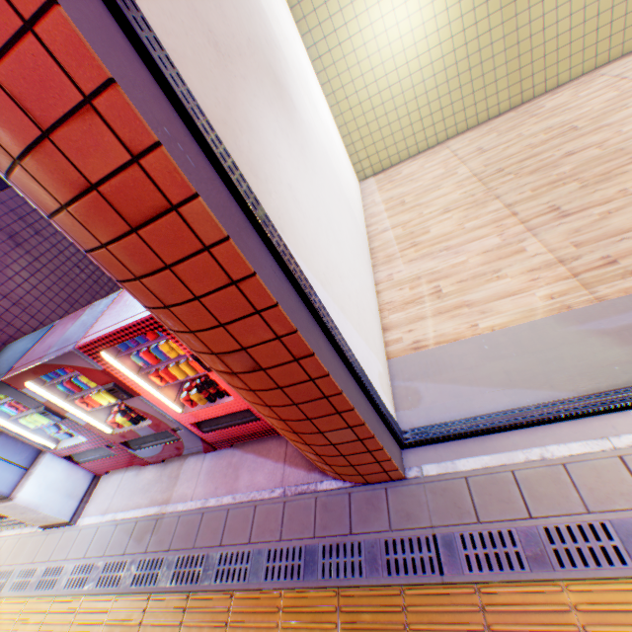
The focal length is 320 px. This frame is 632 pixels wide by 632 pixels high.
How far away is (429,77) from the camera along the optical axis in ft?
22.5

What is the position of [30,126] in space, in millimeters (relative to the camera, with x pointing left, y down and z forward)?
(967, -639, 1068)

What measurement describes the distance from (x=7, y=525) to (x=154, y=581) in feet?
11.9

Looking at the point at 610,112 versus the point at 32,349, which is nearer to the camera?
the point at 32,349

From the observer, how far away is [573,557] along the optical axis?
200 centimetres

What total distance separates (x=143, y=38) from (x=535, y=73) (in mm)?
8782

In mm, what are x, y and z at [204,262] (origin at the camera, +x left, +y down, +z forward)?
(486, -236, 1383)

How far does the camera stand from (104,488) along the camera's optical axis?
4.52m

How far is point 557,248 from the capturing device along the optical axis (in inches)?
150

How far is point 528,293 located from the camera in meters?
3.54

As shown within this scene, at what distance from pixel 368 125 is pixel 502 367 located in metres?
6.73

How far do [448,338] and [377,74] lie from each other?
6.40 m

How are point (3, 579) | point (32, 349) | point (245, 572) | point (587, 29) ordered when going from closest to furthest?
point (245, 572), point (32, 349), point (3, 579), point (587, 29)

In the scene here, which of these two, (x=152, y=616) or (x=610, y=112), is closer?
(x=152, y=616)

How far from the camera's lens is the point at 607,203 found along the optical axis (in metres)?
3.93

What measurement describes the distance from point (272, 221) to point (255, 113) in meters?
0.95

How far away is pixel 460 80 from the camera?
6875mm

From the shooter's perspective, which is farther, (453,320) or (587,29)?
(587,29)

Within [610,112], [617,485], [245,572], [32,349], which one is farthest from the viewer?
[610,112]

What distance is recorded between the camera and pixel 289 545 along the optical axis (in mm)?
2824

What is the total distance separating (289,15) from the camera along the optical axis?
20.0ft

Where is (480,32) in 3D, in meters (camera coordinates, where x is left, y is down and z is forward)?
(-3.30, -5.71, 6.35)

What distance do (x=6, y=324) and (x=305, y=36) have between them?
295 inches
